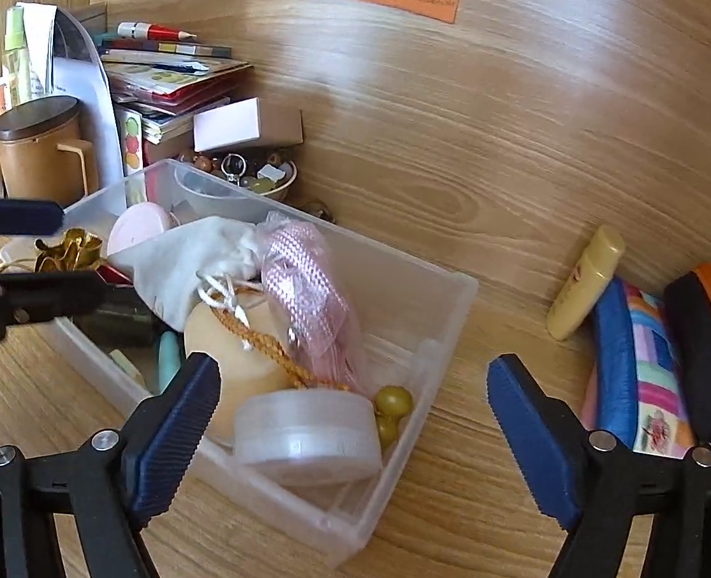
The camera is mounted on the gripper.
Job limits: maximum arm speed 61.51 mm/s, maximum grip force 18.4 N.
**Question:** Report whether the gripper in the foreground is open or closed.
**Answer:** The gripper is open.

**Question:** The spot at pixel (277, 203) and the round lidded tub at (307, 437): which is further from the camera?
**Answer:** the spot at pixel (277, 203)

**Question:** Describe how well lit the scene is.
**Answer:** The scene is brightly and fairly evenly lit.

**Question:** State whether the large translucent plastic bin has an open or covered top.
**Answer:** The bin's top is open.

**Question:** What's the camera's distance to the spot at pixel (300, 412)?
**Answer:** 14.4 cm

**Question:** Depth reading at the spot at pixel (73, 123)?
**Answer:** 25.9 cm

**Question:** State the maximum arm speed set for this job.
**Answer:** 61.51 mm/s

**Question:** How far apart, point to point, are the round lidded tub at (307, 437) and the spot at pixel (73, 123)?
**Answer:** 32.7 cm

